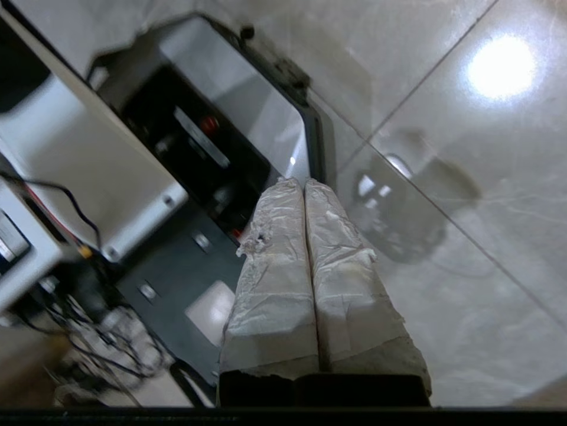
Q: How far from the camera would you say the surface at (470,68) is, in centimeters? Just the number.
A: 67
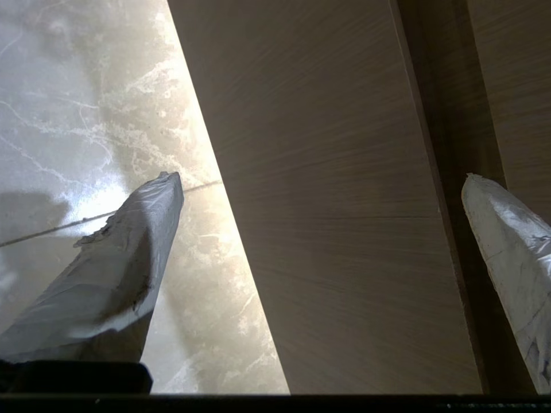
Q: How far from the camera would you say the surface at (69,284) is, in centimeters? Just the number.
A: 8
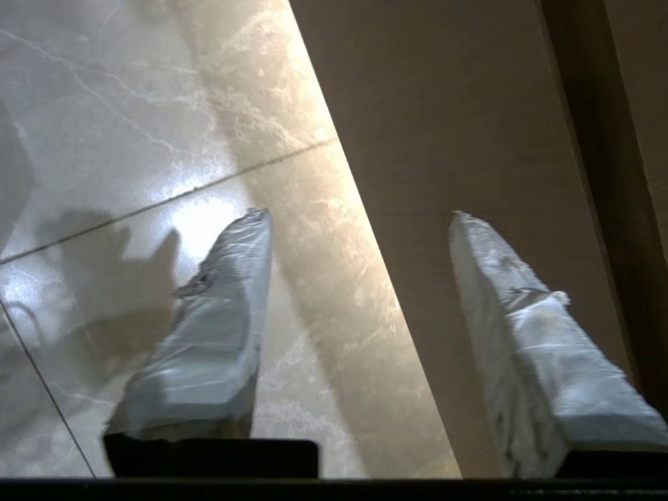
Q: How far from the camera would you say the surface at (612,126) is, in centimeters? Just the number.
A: 22
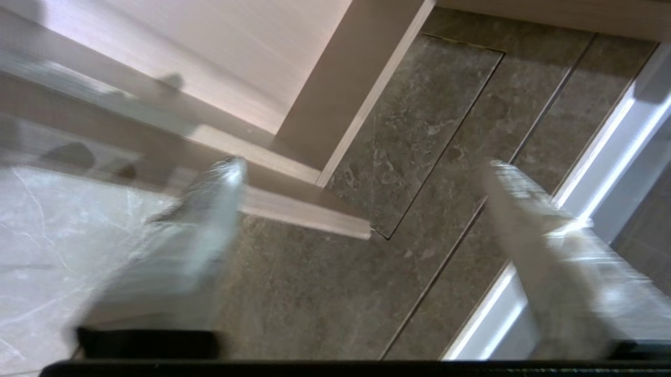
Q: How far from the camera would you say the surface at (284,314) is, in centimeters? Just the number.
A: 56
